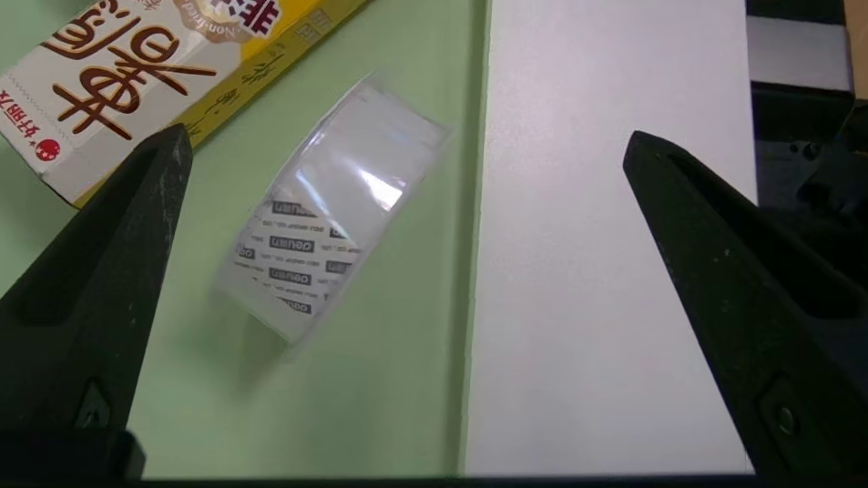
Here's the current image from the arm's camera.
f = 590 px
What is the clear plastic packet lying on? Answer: The clear plastic packet is lying on a pale green surface.
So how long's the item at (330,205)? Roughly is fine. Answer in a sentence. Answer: Tip to tip, the item at (330,205) measures about 8 centimetres.
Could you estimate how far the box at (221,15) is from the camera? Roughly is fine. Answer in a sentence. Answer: From the lens, the box at (221,15) is about 22 centimetres away.
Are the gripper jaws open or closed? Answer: The gripper jaws are wide open with nothing held between them.
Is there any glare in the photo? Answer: Yes, there is a bright reflection on the clear plastic packet.
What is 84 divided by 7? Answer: 12
